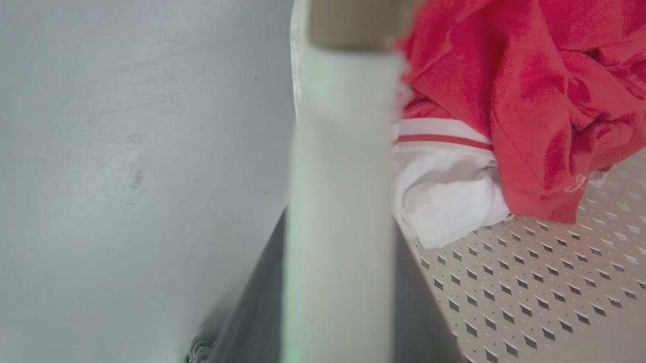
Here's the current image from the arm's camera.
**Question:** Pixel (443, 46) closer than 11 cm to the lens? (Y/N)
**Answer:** N

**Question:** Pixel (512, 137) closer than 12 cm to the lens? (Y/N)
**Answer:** N

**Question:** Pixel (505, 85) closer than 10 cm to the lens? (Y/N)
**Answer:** N

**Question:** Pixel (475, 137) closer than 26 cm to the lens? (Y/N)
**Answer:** Y

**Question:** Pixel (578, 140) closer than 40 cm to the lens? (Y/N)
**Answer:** Y

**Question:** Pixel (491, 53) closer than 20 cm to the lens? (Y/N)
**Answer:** Y

